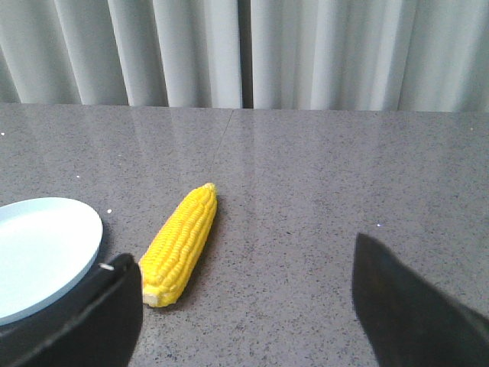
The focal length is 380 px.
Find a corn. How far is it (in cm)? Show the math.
Pixel: (166, 264)
Opposite edges: (157, 234), (200, 253)
Size in the image = √((200 − 157)² + (253 − 234)²) = 47 px
Real size ≈ 4.7 cm
Distance = focal length × real size / size in the image = 380 × 4.7 / 47 = 38.0 cm
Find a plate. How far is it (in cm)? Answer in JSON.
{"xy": [50, 235], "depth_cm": 44.9}
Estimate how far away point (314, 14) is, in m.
0.651
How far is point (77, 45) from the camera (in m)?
0.742
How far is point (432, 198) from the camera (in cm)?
48.9
